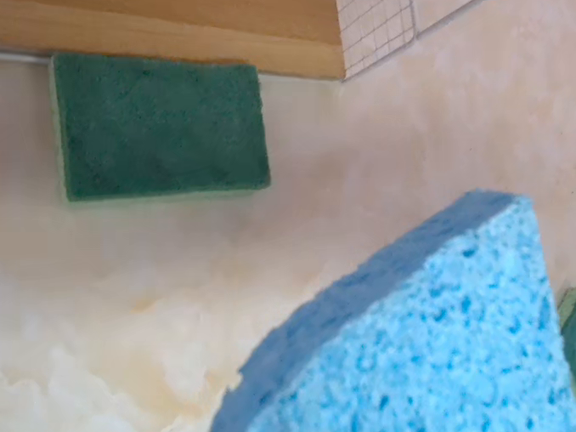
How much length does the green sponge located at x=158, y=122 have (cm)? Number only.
11.1
